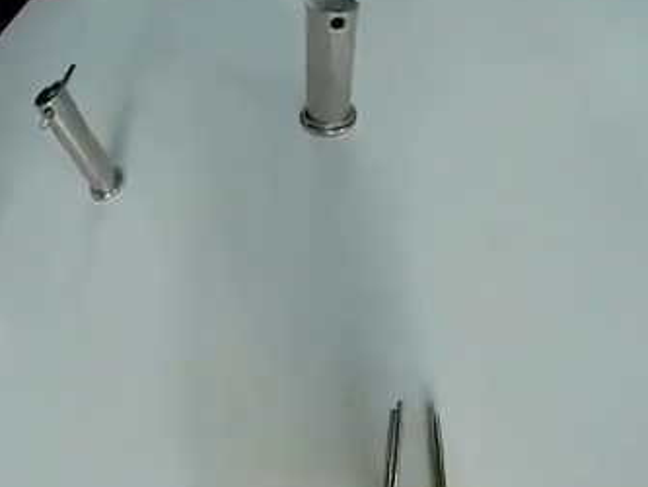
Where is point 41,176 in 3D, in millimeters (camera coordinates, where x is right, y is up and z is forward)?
(-158, 45, 190)

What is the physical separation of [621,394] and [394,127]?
157mm

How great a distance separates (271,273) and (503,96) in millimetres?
161

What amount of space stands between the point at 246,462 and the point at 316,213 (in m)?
0.098

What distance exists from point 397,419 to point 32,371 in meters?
0.152

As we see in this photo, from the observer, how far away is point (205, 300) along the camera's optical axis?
15.0 cm

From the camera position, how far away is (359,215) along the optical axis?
0.167 meters

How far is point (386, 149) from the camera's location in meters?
0.184

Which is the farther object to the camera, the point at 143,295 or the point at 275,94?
the point at 275,94

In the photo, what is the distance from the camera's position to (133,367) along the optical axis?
138mm

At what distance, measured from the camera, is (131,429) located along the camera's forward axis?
126 mm

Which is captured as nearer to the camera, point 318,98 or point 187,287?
point 187,287

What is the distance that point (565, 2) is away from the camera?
11.49 inches

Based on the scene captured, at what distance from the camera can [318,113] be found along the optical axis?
185mm

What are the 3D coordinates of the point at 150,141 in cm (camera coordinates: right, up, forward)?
(-8.8, 5.5, 19.3)

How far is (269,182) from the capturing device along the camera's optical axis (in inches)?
6.93

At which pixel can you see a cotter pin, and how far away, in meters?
(394, 458), 0.119 meters

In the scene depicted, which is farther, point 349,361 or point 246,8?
point 246,8
